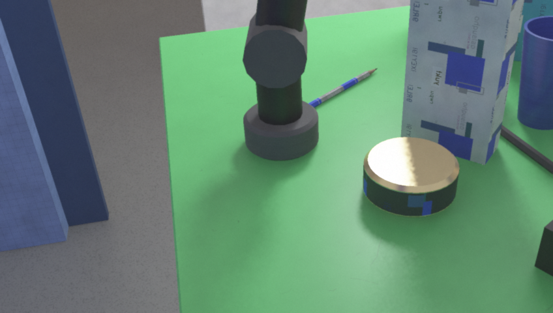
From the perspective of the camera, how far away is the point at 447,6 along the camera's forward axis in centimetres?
53.7

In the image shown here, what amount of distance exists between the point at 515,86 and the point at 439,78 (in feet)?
0.638

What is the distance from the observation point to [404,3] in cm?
224.3

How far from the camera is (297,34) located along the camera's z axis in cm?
55.5

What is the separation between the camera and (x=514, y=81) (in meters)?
0.731

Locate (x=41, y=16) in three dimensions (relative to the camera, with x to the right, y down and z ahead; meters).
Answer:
(-0.540, -0.321, 1.396)

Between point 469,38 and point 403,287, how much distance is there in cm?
22.9

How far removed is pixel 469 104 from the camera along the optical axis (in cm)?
57.2

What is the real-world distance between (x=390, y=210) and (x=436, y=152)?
72mm

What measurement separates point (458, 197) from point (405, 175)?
6.3 centimetres

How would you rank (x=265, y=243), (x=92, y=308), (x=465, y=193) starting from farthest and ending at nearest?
(x=92, y=308) > (x=465, y=193) > (x=265, y=243)

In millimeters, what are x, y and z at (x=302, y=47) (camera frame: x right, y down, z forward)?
(23, -99, 553)

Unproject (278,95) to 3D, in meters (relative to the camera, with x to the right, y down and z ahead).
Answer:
(0.002, -0.060, 0.593)

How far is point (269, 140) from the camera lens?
0.605 meters

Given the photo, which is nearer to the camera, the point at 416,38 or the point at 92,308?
the point at 416,38

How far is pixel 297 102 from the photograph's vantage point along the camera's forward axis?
1.992ft

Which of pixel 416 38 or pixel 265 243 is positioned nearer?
pixel 265 243

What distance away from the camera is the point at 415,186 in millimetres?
518

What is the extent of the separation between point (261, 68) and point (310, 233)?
15.9cm

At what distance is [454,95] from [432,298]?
8.22 inches

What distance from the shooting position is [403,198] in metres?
0.523

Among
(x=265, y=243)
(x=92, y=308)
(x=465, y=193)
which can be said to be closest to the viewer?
(x=265, y=243)
